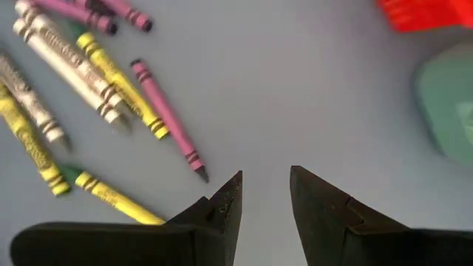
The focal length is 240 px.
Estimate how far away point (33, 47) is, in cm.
14.8
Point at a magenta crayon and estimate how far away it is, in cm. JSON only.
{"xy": [151, 89], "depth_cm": 15.7}
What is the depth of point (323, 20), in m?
0.170
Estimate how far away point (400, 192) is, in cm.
19.3
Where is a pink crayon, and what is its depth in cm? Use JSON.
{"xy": [140, 19], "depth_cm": 15.1}
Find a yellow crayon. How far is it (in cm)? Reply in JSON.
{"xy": [87, 44], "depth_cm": 14.8}
